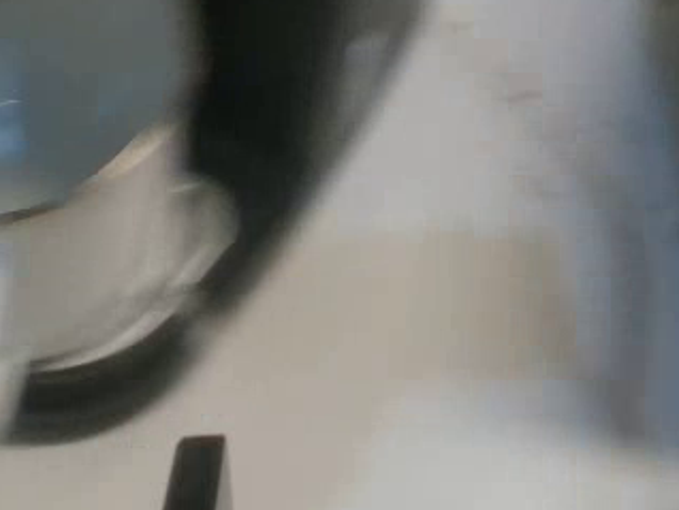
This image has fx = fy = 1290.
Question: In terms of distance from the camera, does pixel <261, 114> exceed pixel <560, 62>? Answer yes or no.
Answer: No.

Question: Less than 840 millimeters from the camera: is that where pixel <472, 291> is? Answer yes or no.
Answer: Yes.

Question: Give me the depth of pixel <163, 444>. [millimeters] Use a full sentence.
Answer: In camera coordinates, pixel <163, 444> has a depth of 325 millimeters.

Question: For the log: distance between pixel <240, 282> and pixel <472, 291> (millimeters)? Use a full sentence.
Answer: The straight-line distance between pixel <240, 282> and pixel <472, 291> is 67 millimeters.

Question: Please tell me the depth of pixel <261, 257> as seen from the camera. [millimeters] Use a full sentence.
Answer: The distance between the lens and pixel <261, 257> is 336 millimeters.

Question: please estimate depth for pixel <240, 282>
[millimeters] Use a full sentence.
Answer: Pixel <240, 282> lies at roughly 331 millimeters from the camera.

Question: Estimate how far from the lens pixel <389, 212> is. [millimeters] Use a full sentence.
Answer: Pixel <389, 212> lies at roughly 364 millimeters from the camera.

